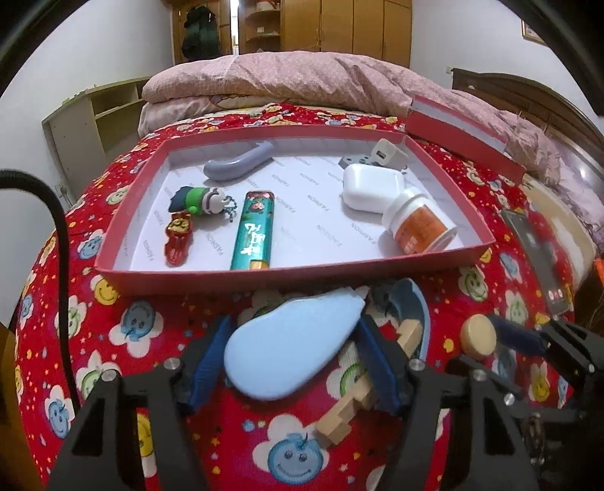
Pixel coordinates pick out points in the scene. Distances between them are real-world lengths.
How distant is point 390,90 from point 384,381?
0.80 m

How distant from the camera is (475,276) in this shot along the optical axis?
14.8 centimetres

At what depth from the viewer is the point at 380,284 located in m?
0.14

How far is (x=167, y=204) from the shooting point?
0.590 ft

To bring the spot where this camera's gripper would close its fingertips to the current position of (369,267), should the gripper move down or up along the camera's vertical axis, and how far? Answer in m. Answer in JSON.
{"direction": "up", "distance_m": 0.030}

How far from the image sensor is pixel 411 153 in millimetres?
226

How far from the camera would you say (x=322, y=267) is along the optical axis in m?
0.11

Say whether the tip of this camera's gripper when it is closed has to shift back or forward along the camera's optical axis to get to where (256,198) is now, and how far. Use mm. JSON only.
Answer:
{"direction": "forward", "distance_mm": 38}

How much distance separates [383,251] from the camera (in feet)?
0.51

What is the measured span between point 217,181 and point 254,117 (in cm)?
29.8

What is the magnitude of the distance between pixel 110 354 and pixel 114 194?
0.18 meters

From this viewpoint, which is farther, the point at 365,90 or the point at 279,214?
the point at 365,90

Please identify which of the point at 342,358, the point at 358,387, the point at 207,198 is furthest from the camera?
the point at 207,198

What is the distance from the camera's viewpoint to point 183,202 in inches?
6.16

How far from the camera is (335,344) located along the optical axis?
4.00 inches

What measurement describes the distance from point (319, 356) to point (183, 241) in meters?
0.11

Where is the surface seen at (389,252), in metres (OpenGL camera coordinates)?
(0.069, 0.004, -0.156)

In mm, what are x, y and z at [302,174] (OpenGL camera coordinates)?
(9, 79, -209)

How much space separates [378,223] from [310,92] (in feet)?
2.01

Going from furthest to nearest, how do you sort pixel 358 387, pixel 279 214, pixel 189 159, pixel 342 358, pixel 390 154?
pixel 189 159
pixel 390 154
pixel 279 214
pixel 342 358
pixel 358 387

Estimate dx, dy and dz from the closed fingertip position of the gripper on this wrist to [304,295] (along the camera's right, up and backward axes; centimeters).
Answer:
(0.7, 1.4, -0.2)

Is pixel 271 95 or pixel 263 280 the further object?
pixel 271 95

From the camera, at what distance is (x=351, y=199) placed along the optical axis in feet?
0.56

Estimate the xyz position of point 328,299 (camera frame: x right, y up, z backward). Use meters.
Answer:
(0.019, -0.021, -0.117)

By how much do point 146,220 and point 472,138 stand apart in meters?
0.51

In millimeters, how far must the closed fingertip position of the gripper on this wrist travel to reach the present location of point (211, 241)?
78

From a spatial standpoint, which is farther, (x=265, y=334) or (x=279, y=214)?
(x=279, y=214)
